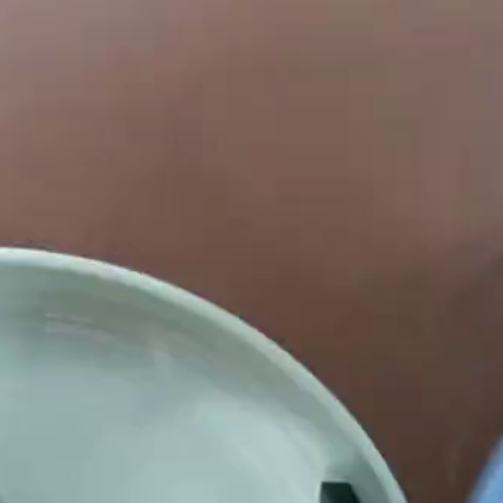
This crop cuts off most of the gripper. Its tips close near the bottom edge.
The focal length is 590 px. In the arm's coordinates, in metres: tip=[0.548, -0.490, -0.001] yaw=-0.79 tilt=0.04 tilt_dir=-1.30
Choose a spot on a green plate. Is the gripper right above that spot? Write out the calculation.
Green plate: pixel (72, 413)
Going straight down, the gripper lands at: (149, 489)
Offset right in the picture ≈ -0.019 m
Offset up in the picture ≈ 0.023 m
Picture right, in the arm's axes = (cos(yaw), sin(yaw)) = (cos(-0.79), sin(-0.79)) = (0.704, -0.710)
Picture up, in the arm's axes = (-sin(yaw), cos(yaw)) = (0.710, 0.704)
Move = offset right × picture right + offset up × picture up = -0.019 × (0.704, -0.710) + 0.023 × (0.710, 0.704) = (0.003, 0.030) m
Target = tip + move = (0.548, -0.490) + (0.003, 0.030) = (0.551, -0.460) m
Length of the move = √(0.003² + 0.030²) = 0.030 m
Lined up (within 0.02 m)? 0.030 ≥ 0.02, so no
